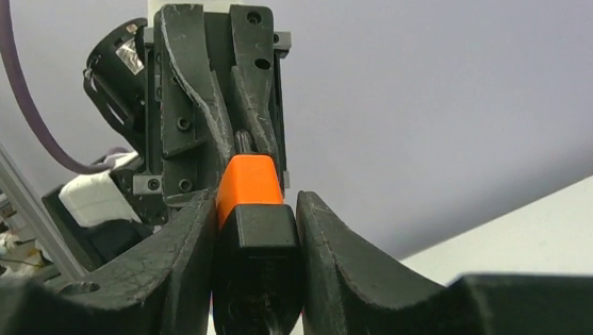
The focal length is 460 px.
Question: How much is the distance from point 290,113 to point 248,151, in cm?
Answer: The distance of point 290,113 from point 248,151 is about 62.1 cm.

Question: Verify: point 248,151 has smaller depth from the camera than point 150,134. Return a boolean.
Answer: True

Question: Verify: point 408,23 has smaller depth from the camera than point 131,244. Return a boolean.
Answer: False

